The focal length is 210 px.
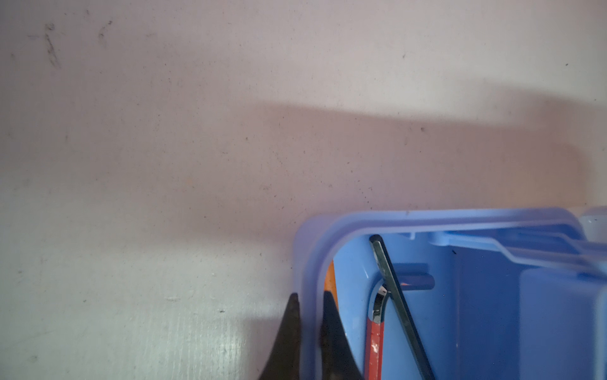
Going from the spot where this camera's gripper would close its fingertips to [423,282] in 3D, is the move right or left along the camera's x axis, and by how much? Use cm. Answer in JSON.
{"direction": "right", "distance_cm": 9.2}

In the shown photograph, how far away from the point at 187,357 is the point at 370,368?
0.414ft

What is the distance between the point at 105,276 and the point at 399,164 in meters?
0.203

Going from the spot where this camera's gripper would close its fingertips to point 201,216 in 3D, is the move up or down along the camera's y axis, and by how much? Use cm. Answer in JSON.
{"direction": "up", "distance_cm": 3.3}

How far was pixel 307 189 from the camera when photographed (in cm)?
14.9

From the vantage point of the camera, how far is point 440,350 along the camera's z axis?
0.170 meters

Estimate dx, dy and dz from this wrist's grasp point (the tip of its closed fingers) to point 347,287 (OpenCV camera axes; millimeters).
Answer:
(30, 17, 59)

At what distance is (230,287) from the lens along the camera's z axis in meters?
0.137

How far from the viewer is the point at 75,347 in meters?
0.118

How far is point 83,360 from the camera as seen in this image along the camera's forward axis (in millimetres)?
119

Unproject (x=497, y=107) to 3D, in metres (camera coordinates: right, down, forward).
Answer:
(0.171, -0.066, 0.189)

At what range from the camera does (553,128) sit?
0.206 meters

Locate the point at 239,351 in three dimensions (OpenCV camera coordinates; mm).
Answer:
(-44, 101, 139)

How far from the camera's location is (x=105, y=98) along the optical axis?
12.2 cm

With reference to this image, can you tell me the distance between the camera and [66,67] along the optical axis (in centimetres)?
11.8

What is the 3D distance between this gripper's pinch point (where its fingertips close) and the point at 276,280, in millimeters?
54

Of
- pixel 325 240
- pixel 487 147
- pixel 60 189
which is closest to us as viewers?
pixel 325 240

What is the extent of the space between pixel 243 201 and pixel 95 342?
110 mm

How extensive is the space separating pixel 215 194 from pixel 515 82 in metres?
0.274

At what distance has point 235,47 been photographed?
139mm

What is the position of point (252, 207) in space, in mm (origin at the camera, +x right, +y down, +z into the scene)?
(-36, 13, 140)

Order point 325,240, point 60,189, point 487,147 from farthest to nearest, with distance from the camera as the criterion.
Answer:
point 487,147, point 60,189, point 325,240

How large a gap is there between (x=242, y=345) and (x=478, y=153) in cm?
23.3

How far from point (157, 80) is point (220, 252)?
105 mm

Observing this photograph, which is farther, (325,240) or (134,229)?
(134,229)

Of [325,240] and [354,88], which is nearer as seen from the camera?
[325,240]
